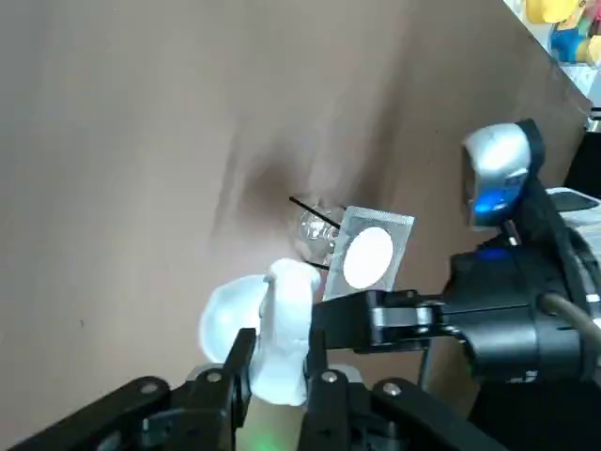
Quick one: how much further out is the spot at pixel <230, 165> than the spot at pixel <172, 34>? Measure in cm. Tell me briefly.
About 7.7 cm further away.

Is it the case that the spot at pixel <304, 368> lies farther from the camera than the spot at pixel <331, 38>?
no

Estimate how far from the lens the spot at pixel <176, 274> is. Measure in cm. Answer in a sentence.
It's about 46.0 cm away.

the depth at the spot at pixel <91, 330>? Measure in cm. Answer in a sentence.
Its depth is about 42.0 cm.

